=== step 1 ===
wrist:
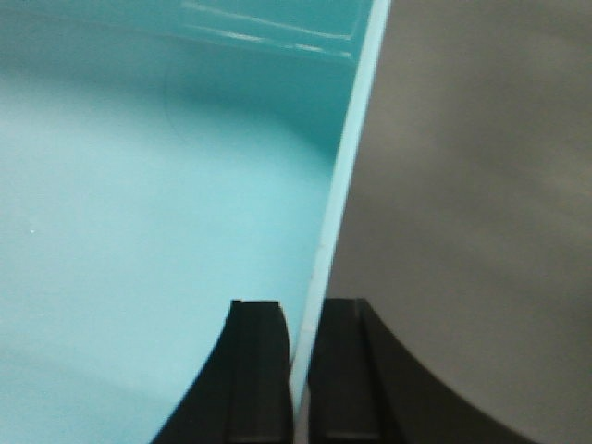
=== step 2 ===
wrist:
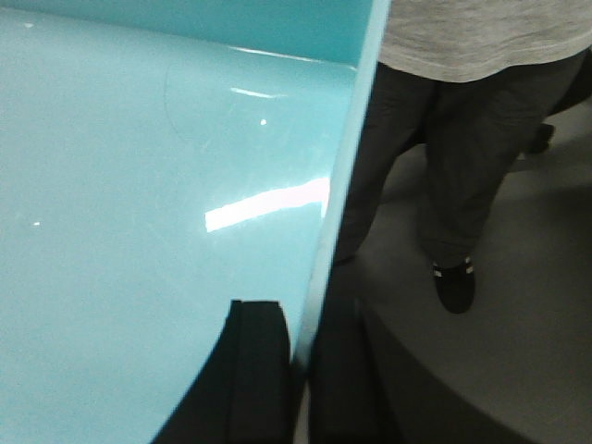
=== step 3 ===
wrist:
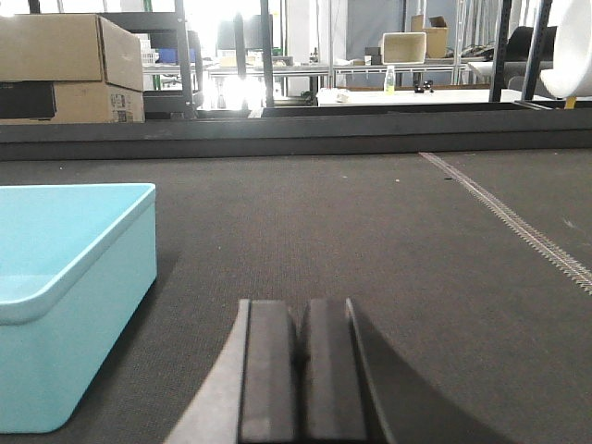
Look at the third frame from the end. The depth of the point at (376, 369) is 83 mm.
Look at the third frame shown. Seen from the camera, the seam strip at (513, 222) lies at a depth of 614 mm.
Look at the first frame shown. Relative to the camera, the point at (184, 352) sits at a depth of 204 mm.
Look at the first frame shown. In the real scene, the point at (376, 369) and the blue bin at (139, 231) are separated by 152 mm, point to point.
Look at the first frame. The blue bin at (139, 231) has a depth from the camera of 208 mm.
